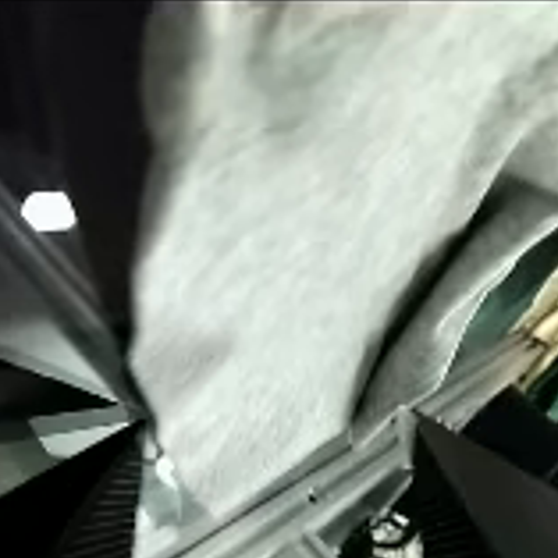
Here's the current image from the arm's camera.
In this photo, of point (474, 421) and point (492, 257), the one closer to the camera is point (492, 257).
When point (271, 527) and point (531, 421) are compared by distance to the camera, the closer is point (271, 527).
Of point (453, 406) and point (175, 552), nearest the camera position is point (175, 552).
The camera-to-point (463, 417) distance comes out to 59 centimeters.
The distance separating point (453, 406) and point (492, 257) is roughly 31 centimeters.
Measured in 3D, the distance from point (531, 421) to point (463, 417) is 11 centimeters.
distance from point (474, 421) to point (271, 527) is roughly 33 centimeters
